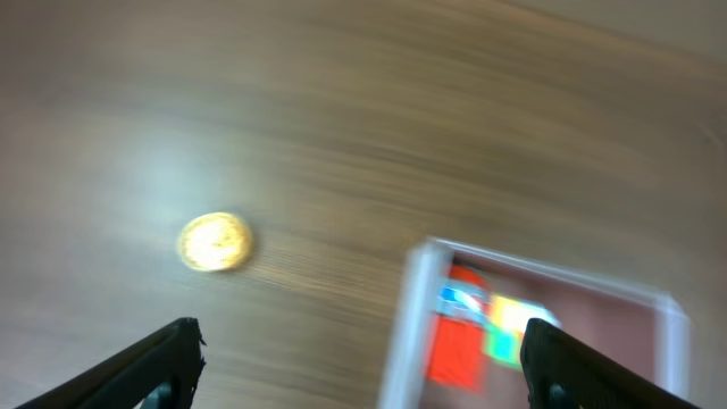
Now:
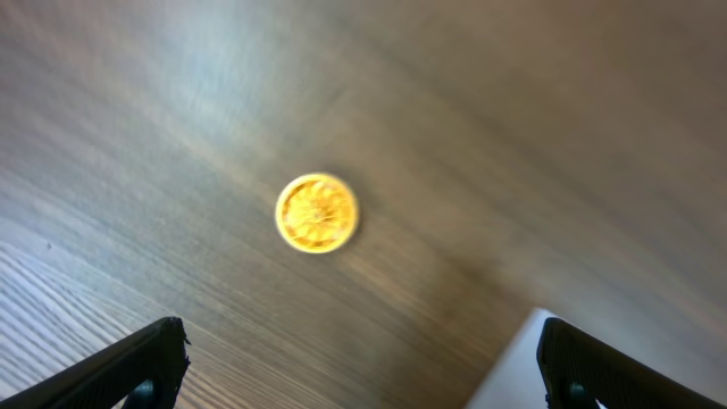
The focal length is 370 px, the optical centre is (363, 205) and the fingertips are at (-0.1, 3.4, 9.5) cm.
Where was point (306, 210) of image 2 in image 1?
[203, 241]
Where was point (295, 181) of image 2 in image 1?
[191, 222]
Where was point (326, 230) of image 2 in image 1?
[226, 250]
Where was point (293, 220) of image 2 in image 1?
[193, 250]
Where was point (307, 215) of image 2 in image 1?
[205, 244]
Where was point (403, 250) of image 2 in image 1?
[301, 251]
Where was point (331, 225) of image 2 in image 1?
[229, 246]
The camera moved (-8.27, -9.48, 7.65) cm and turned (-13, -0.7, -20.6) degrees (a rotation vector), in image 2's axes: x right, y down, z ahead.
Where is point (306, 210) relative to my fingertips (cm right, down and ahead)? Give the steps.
Same point in image 1: (203, 241)
Lens distortion: small
Corrected for the turn = (203, 241) rotated by (13, 0.7, 20.6) degrees = (218, 99)
Disparity in y = 99 - 210 = -111 px
Pixels from centre = 99 - 205 = -106 px
Depth = (focal length · move down - pixels from centre · move ahead) / disparity = (370 · (-9.48) - (-106) · 7.65) / (-111) = (-3507.6 - (-810.9)) / (-111) = -2696.7 / (-111) = 24.3 cm
Right of the camera = (x - centre x) · depth / focal length = (306 - 363) · 24.3 / 370 = -3.7 cm
Down from the camera = (y - centre y) · depth / focal length = (210 - 205) · 24.3 / 370 = 0.3 cm
Offset = (right, down, depth) - fingertips = (-3.7, 0.3, 24.3) - (-0.1, 3.4, 9.5) = (-3.6, -3.1, 14.8) cm
Between the fingers? no
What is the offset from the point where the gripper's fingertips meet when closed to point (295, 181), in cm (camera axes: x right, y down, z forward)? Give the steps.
Same point in image 1: (191, 222)
Lens distortion: small
Corrected for the turn = (191, 222) rotated by (13, 0.7, 20.6) degrees = (211, 76)
Disparity in y = 76 - 181 = -105 px
Pixels from centre = 76 - 205 = -129 px
Depth = (focal length · move down - pixels from centre · move ahead) / disparity = (370 · (-9.48) - (-129) · 7.65) / (-105) = (-3507.6 - (-986.85)) / (-105) = -2520.75 / (-105) = 24.0 cm
Right of the camera = (x - centre x) · depth / focal length = (295 - 363) · 24.0 / 370 = -4.4 cm
Down from the camera = (y - centre y) · depth / focal length = (181 - 205) · 24.0 / 370 = -1.6 cm
Offset = (right, down, depth) - fingertips = (-4.4, -1.6, 24.0) - (-0.1, 3.4, 9.5) = (-4.3, -5.0, 14.5) cm
Between the fingers? no
